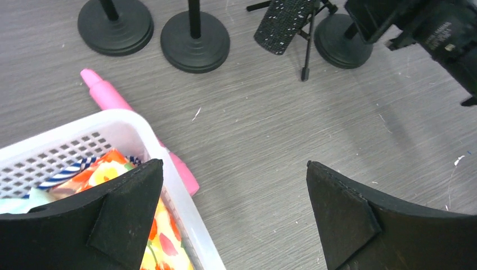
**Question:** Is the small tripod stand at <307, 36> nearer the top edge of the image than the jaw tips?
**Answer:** yes

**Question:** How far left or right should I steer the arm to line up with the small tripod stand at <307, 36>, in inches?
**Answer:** right 4.5 in

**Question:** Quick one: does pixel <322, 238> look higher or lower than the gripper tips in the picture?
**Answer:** lower

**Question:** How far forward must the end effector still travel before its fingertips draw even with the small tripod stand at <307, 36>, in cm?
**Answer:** 29.0 cm

